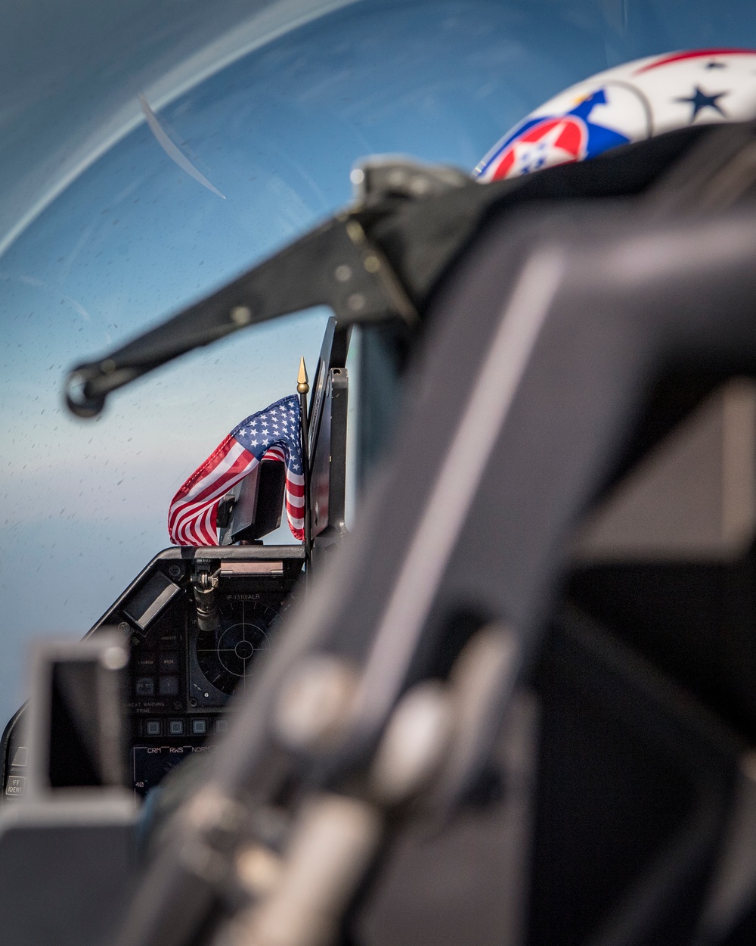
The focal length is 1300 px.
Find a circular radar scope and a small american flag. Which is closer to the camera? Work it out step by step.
Circular radar scope: pixel (234, 645), depth ≈ 93.0 cm
Small american flag: pixel (234, 468), depth ≈ 102.9 cm
Comparison: 93.0 < 102.9
Closer to the camera: circular radar scope
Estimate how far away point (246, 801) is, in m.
0.384
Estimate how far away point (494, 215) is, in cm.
43.5
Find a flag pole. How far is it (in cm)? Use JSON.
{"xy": [305, 453], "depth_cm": 94.3}
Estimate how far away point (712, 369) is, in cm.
38.3
